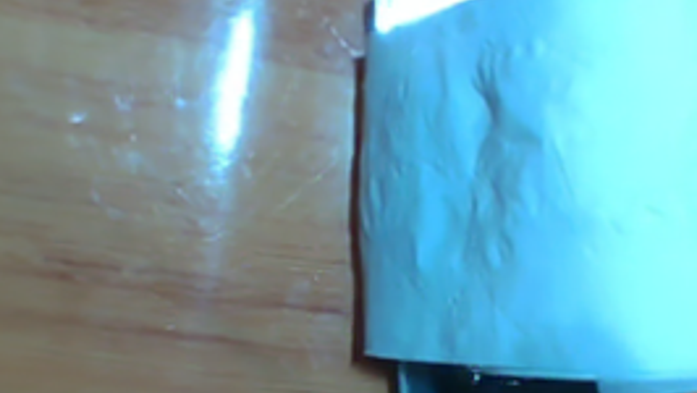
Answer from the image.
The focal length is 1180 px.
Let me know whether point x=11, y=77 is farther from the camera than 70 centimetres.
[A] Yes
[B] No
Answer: B
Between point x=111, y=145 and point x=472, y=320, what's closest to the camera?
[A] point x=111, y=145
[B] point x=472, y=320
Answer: B
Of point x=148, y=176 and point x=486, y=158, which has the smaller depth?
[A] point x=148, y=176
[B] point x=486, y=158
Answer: B
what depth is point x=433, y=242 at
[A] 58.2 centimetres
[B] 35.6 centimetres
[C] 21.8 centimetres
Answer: B
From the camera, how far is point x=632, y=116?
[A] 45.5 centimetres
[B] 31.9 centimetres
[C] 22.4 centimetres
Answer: B
